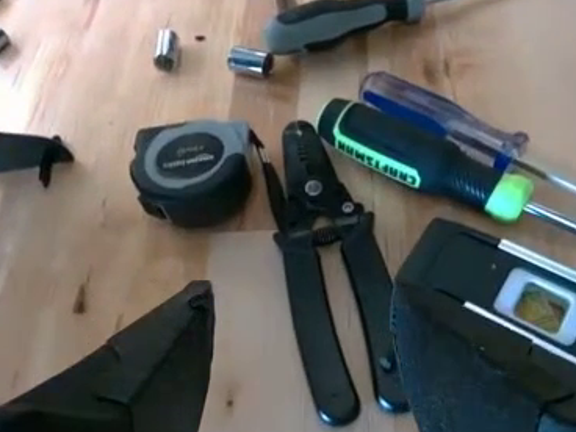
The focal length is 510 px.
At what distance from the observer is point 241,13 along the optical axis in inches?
14.53

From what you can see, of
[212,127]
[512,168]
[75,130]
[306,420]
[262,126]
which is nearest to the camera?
[306,420]

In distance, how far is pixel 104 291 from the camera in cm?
27.0

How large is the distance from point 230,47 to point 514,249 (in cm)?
22.9

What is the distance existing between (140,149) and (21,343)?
12.2cm

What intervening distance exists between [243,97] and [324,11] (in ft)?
0.237

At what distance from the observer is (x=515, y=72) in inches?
11.52

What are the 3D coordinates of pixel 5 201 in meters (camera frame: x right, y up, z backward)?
(-0.184, 0.010, -0.319)

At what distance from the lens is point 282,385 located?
22.8 cm

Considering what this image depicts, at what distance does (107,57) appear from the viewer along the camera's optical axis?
37.5 centimetres

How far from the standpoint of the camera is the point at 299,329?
0.762 feet

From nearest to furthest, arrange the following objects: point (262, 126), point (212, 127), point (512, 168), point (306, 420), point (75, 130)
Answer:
point (306, 420) < point (512, 168) < point (212, 127) < point (262, 126) < point (75, 130)

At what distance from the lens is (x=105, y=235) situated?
289mm

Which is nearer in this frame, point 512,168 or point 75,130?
point 512,168

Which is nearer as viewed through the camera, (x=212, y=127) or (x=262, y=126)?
(x=212, y=127)

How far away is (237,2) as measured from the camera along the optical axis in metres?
0.377

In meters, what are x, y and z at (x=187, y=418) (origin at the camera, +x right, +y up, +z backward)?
(-0.017, -0.033, -0.082)

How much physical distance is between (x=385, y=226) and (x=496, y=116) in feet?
0.294

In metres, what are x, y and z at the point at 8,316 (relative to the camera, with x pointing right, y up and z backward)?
(-0.156, -0.056, -0.273)

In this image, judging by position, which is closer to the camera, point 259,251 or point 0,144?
point 259,251

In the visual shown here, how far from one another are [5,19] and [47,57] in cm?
8.6

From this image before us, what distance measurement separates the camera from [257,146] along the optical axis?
284 millimetres

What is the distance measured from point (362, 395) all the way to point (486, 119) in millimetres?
162
